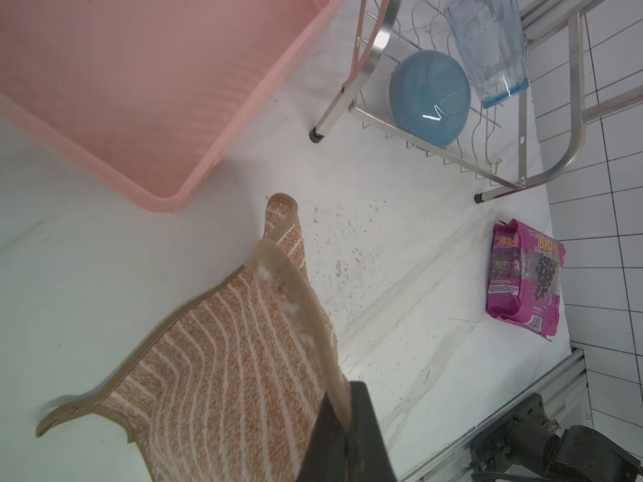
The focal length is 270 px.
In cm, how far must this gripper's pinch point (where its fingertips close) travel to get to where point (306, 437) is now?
10.2

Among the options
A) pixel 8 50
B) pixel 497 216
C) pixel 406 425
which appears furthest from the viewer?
pixel 497 216

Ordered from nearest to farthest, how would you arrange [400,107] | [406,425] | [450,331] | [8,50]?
[8,50], [400,107], [406,425], [450,331]

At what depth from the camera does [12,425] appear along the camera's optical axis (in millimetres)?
205

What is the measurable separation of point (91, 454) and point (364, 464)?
11.05 inches

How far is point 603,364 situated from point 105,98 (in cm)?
92.4

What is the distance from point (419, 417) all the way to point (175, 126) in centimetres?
46.4

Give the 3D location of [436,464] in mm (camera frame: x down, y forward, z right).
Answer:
(308, 395, 169)

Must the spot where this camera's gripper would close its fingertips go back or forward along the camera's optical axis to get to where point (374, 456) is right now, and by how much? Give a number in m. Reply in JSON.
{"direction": "back", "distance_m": 0.032}

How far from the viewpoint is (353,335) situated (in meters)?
0.346

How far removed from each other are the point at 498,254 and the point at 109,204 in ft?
1.729

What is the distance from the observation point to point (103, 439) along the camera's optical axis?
228mm

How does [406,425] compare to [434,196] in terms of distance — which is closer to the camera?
[406,425]

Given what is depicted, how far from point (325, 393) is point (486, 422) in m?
0.516

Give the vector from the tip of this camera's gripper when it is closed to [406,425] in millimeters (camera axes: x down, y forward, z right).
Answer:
(194, 283, 118)

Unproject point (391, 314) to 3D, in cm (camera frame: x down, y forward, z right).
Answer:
(9.6, 37.7, 9.9)

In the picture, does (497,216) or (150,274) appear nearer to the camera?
(150,274)

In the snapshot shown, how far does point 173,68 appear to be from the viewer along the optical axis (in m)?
0.268

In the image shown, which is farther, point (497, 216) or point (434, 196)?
point (497, 216)

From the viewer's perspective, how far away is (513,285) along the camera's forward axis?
41.4cm

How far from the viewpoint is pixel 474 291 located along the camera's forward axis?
46.3cm

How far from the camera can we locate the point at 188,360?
24.3 cm

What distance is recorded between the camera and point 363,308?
0.355 meters

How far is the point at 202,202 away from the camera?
273mm

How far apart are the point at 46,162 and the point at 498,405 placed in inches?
26.91

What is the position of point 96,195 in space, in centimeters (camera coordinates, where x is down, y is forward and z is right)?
(-3.7, 23.6, -19.4)

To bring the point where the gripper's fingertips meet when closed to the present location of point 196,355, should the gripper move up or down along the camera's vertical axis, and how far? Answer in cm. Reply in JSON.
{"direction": "down", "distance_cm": 4.6}
